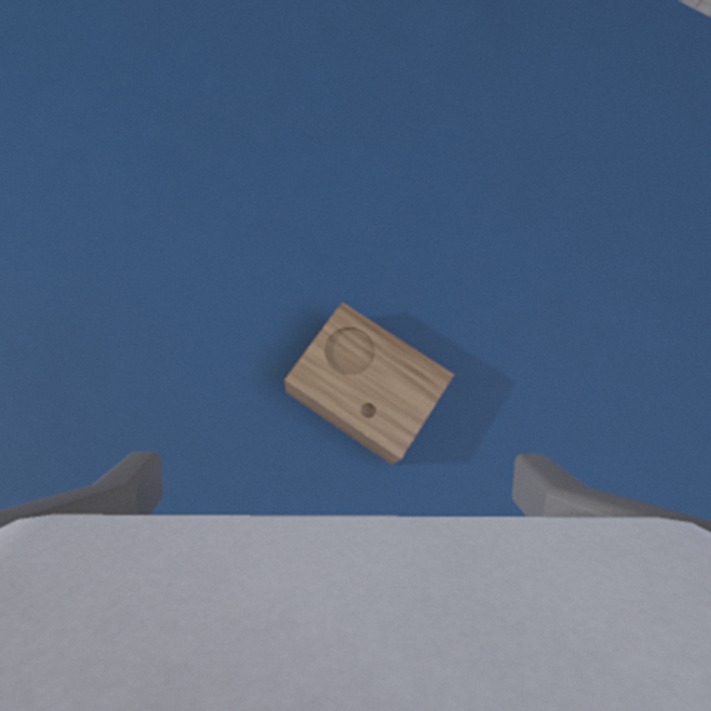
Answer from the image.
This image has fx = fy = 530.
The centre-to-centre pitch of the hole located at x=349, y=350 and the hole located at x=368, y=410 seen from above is 3.1 centimeters.
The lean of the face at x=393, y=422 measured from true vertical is 90°.
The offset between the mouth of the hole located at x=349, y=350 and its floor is 0.3 centimeters.
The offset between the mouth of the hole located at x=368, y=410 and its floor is 0.4 centimeters.
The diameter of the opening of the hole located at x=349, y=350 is 2.5 centimeters.
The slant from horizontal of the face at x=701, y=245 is 0°.
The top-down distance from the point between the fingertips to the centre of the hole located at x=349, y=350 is 7.2 centimeters.
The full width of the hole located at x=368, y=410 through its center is 0.7 centimeters.
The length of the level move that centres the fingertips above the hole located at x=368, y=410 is 4.7 centimeters.
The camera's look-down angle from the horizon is 72°.
